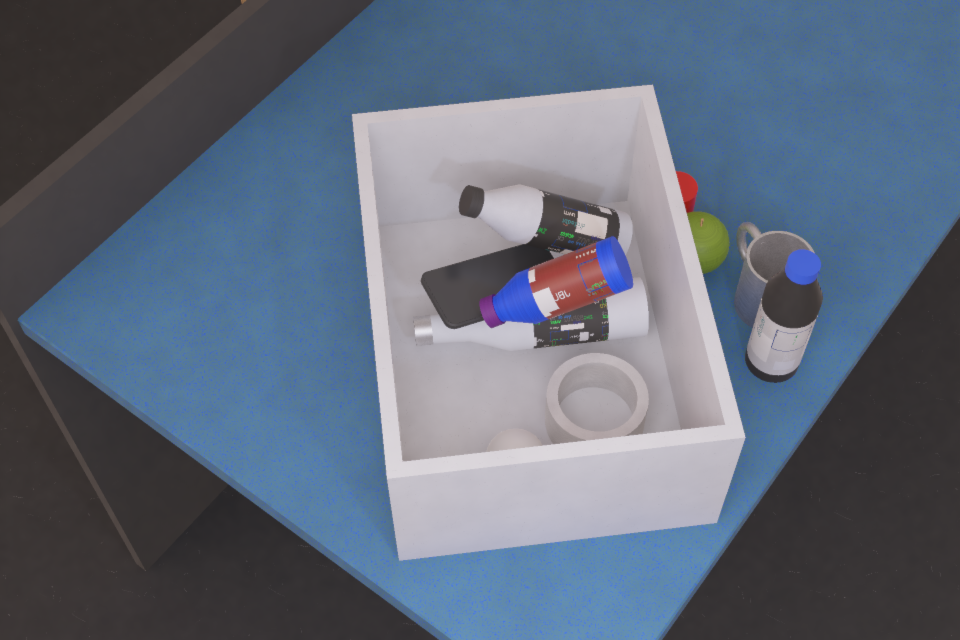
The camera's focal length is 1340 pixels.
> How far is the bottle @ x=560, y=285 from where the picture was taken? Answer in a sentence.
The picture puts the bottle @ x=560, y=285 at a depth of 1.22 m.
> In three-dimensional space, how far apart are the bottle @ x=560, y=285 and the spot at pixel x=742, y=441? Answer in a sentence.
The real-world distance between the bottle @ x=560, y=285 and the spot at pixel x=742, y=441 is approximately 0.22 m.
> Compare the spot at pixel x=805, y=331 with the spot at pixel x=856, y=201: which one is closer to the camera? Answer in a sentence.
Looking at the spot at pixel x=805, y=331 and the spot at pixel x=856, y=201, what sits nearer the lens is the spot at pixel x=805, y=331.
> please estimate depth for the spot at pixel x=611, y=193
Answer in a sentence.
The spot at pixel x=611, y=193 sits 1.45 m from the camera.
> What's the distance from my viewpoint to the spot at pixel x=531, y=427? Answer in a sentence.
The distance from the camera to the spot at pixel x=531, y=427 is 1.32 m.
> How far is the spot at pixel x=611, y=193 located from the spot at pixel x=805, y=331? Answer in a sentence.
A straight line from the spot at pixel x=611, y=193 to the spot at pixel x=805, y=331 would be 0.29 m long.
